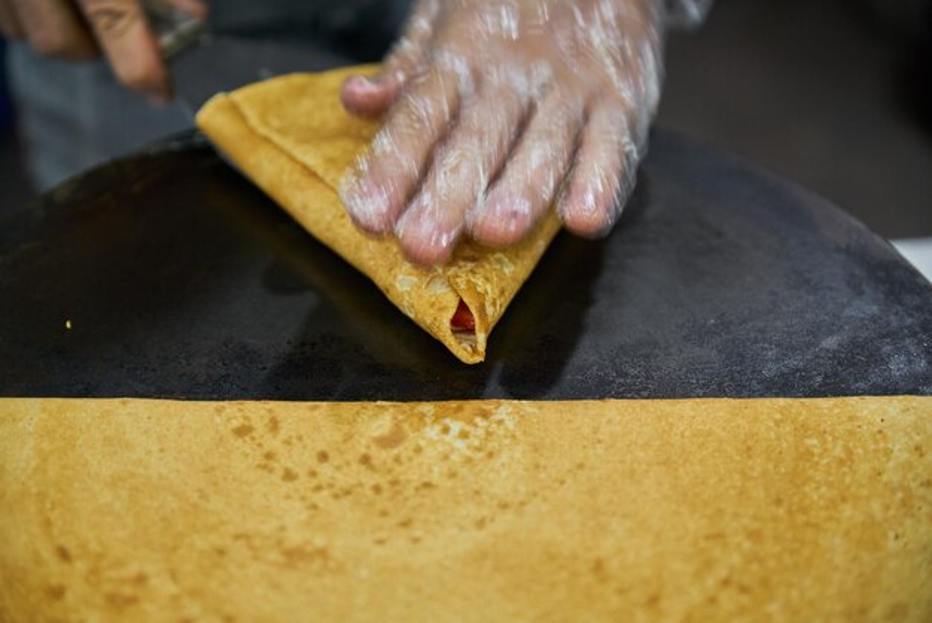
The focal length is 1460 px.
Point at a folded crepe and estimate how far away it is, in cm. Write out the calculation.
Pixel: (310, 181)
Edges: (221, 94), (498, 321)
Apparent size = √((498 - 221)² + (321 - 94)²) = 358 px
True size ≈ 14.0 cm
Distance from the camera = focal length · true size / apparent size = 1460 · 14.0 / 358 = 57.1 cm
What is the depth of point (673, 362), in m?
0.526
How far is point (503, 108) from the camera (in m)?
0.556
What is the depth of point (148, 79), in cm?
63.9
